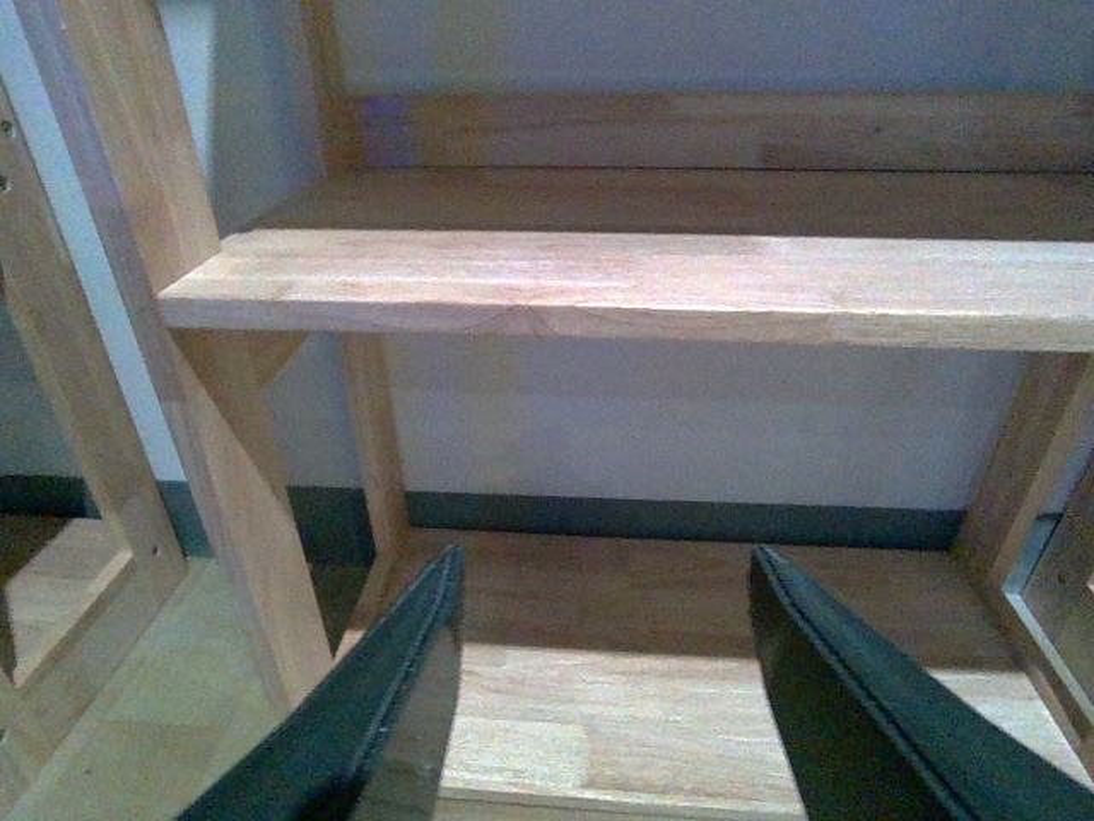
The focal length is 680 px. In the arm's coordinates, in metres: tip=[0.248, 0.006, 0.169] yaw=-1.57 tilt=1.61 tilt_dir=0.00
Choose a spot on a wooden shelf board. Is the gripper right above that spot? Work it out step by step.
Wooden shelf board: pixel (841, 257)
Spot straight below the gripper: (598, 774)
Error right in the picture ≈ 0.142 m
Error up in the picture ≈ 0.268 m
Picture right, in the arm's axes = (cos(yaw), sin(yaw)) = (cos(-1.57), sin(-1.57)) = (0.001, -1.000)
Picture up, in the arm's axes = (-sin(yaw), cos(yaw)) = (1.000, 0.001)
Move = error right · picture right + error up · picture up = 0.142 · (0.001, -1.000) + 0.268 · (1.000, 0.001) = (0.268, -0.142) m
Goal = tip + move = (0.248, 0.006) + (0.268, -0.142) = (0.516, -0.136) m
Length of the move = √(0.268² + (-0.142)²) = 0.303 m
Lined up (within 0.02 m)? 0.303 ≥ 0.02, so no
